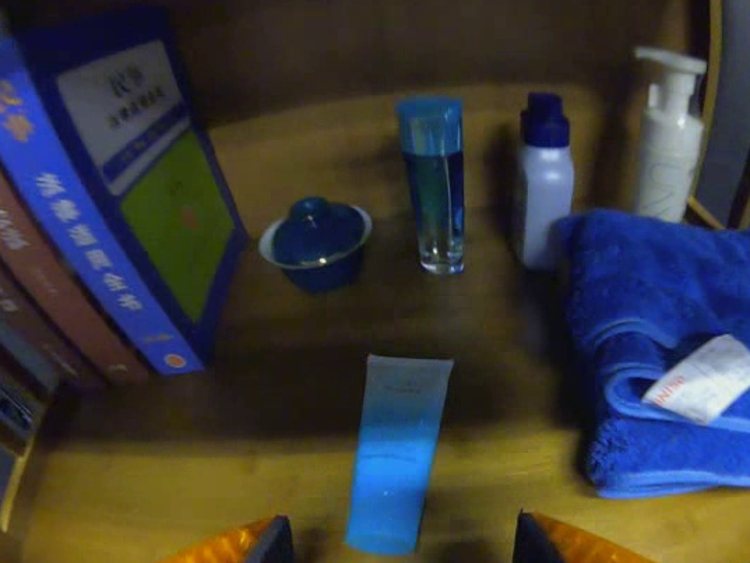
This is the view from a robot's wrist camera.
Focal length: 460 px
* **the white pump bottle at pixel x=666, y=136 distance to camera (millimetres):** 220
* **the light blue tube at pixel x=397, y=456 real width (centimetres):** 3.8
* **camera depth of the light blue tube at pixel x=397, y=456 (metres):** 0.220
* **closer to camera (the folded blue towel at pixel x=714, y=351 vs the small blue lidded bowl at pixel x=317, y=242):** folded blue towel
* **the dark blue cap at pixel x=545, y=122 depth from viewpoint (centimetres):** 22.0
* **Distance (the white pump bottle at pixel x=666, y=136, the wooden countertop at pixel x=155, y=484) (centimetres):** 38.8
